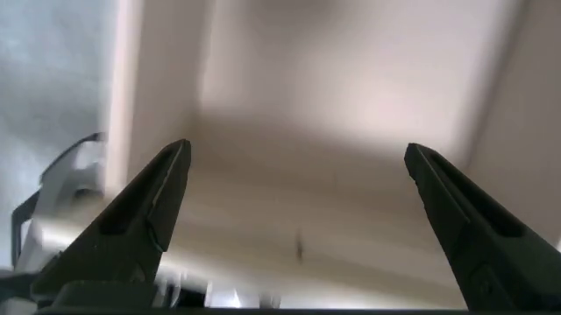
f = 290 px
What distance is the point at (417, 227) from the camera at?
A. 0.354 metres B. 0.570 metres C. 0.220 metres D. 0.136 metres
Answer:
A
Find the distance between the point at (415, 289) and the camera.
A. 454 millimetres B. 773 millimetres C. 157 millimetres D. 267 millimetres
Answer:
D
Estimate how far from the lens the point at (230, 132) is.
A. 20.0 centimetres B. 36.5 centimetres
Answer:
B
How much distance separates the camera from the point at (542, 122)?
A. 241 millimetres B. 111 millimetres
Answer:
A
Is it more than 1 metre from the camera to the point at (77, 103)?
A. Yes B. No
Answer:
B
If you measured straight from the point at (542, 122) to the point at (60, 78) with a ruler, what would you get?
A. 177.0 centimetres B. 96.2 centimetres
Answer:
B
